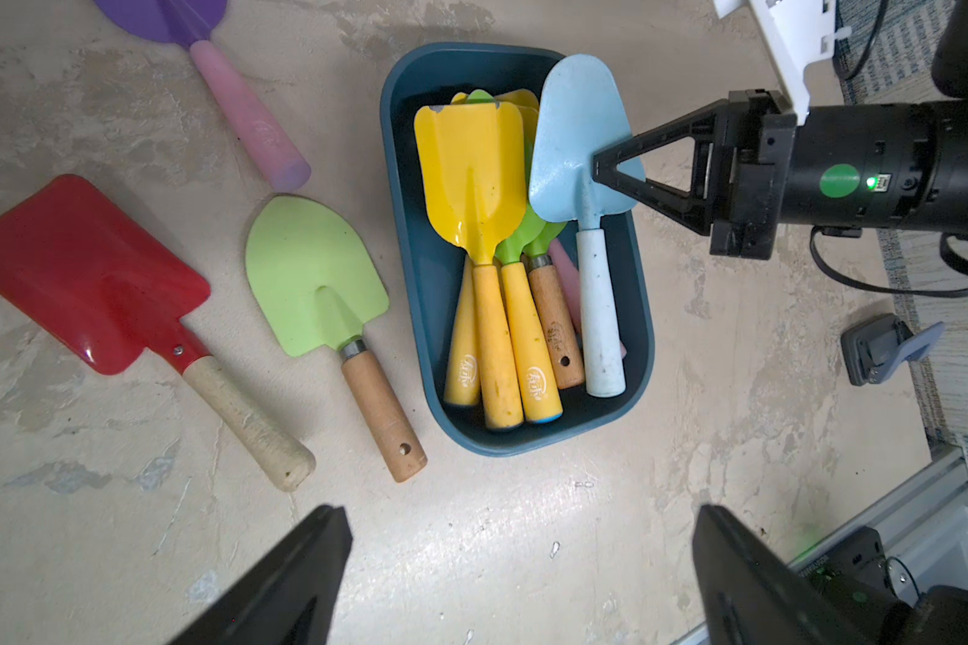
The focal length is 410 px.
To swap the light green shovel @ (x=315, y=273) and the red shovel @ (x=83, y=267), which way should someone at the camera slide the red shovel @ (x=83, y=267), right or left? Answer in JSON.
Answer: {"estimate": "right"}
If the camera were pointing due north, would the light blue shovel @ (x=575, y=121) be west or east of the light green shovel @ (x=315, y=273)? Answer in JSON.
Answer: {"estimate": "east"}
If the red shovel @ (x=83, y=267) and the light blue shovel @ (x=575, y=121) swapped places, which way would the light blue shovel @ (x=575, y=121) have to move across the image, right or left? Answer in JSON.
Answer: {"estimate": "left"}
Treating the picture as a map oriented with north at the top, which is further south: the light blue shovel @ (x=575, y=121) or the light green shovel @ (x=315, y=273)? Answer in JSON.
Answer: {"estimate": "the light green shovel"}
After a quarter turn clockwise of the image, which of the light green shovel @ (x=315, y=273) or the light blue shovel @ (x=575, y=121) lies closer to the left edge? Answer in JSON.
Answer: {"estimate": "the light green shovel"}
